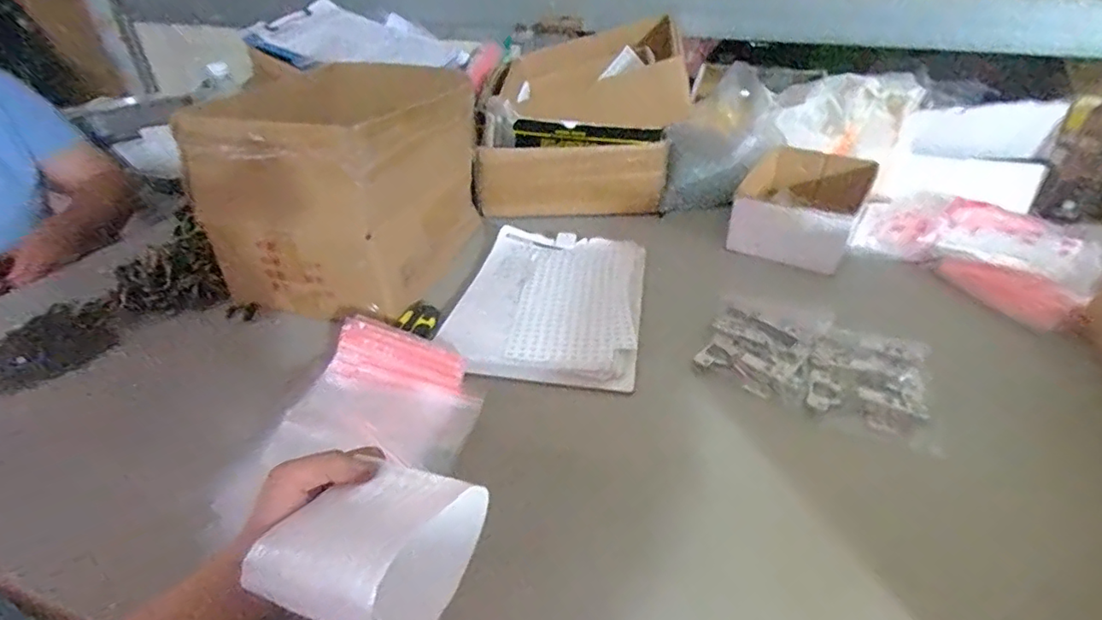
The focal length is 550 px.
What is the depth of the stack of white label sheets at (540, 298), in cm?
72.8
